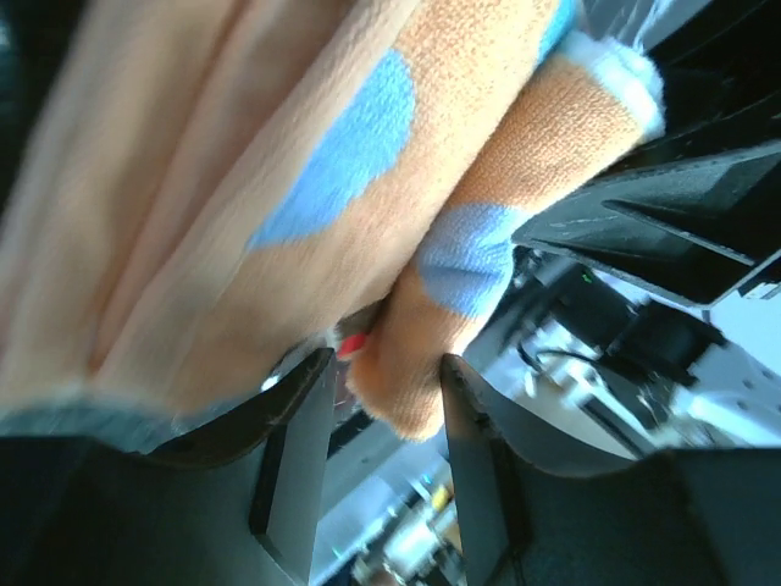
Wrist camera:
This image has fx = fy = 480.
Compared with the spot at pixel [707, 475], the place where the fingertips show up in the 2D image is higher.
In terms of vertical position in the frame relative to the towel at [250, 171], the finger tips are further down.
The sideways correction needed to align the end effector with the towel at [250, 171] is 1.9cm to the left.
